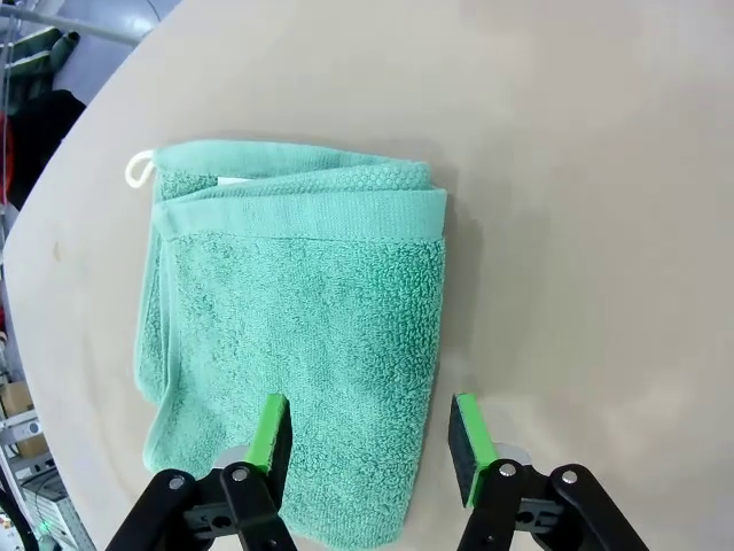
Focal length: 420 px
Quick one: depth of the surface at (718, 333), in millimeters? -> 119
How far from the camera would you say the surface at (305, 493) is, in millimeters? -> 180
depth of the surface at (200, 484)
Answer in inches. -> 3.6
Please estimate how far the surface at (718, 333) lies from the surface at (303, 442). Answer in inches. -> 7.1
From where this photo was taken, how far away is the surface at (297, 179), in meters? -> 0.155
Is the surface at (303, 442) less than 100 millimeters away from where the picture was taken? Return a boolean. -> false
